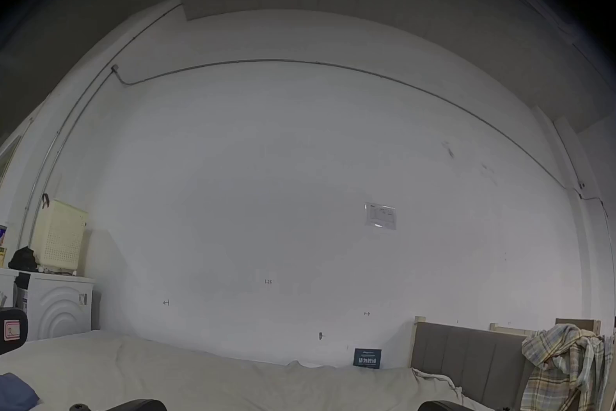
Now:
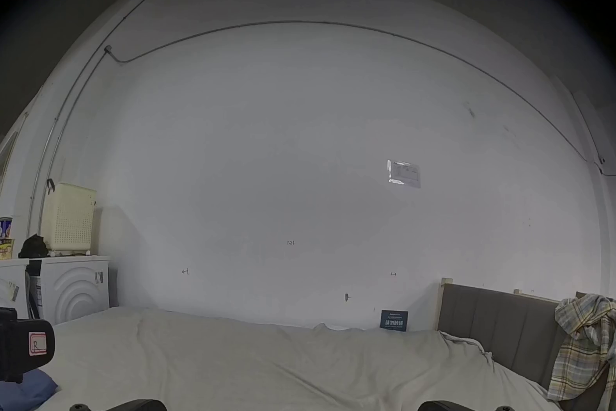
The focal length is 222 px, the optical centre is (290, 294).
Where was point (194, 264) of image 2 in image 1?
[175, 296]
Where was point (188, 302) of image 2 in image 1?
[167, 333]
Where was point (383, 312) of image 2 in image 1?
[357, 350]
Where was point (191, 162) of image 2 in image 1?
[179, 196]
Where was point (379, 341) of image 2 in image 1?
[350, 378]
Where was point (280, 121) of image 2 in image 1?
[266, 163]
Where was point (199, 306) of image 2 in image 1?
[177, 337]
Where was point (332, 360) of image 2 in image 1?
[301, 397]
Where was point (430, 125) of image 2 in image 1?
[408, 168]
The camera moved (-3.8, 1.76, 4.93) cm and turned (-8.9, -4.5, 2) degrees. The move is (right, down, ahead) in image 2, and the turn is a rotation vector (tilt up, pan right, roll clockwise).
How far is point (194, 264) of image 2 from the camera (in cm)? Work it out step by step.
In image 1: (175, 296)
Lens distortion: too large to triangulate
Depth ≈ 127.5 cm
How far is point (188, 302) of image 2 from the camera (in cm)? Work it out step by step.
In image 1: (167, 333)
Lens distortion: too large to triangulate
Depth ≈ 130.5 cm
